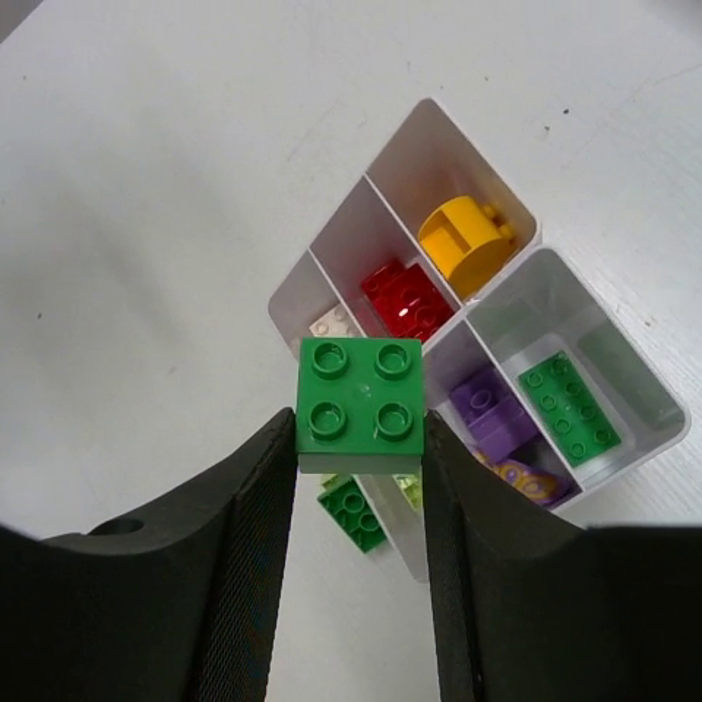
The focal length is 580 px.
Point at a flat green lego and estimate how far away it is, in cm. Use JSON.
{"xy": [571, 407], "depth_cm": 33.6}
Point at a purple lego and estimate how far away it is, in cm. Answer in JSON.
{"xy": [495, 410], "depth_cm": 31.6}
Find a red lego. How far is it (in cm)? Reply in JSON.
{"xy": [407, 300], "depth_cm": 35.4}
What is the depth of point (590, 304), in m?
0.24
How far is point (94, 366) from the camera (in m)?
0.48
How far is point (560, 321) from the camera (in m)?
0.32
